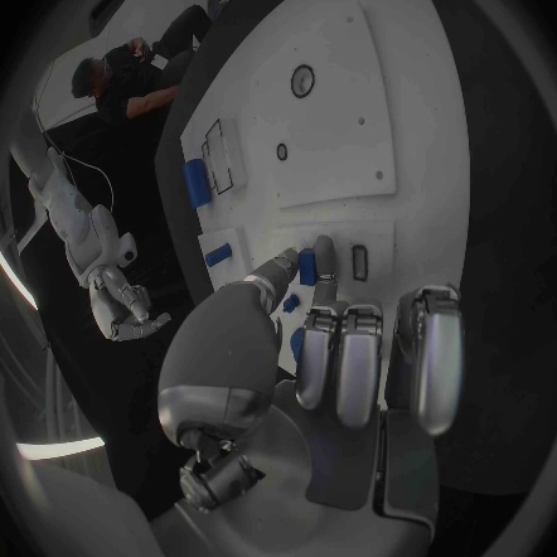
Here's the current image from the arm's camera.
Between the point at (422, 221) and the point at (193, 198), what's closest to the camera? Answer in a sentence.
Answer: Pretty sure it's the point at (422, 221).
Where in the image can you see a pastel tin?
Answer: I don't see the pastel tin anywhere in the frame.
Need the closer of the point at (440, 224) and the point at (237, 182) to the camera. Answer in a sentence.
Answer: The point at (440, 224) is closer to the camera.
